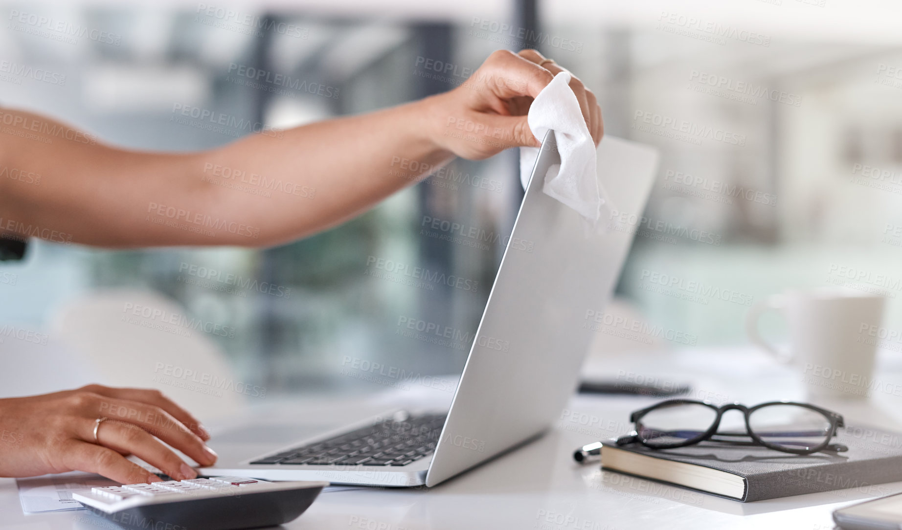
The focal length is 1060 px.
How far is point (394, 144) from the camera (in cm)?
77.4
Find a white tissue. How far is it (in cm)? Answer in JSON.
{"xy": [570, 149], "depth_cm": 57.5}
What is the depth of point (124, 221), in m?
0.93
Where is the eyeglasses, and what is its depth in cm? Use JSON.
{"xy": [757, 426], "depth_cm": 70.6}
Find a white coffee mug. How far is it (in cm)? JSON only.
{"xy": [825, 338], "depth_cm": 86.7}
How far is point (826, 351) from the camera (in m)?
0.87
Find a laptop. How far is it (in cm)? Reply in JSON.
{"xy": [496, 358], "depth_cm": 60.4}
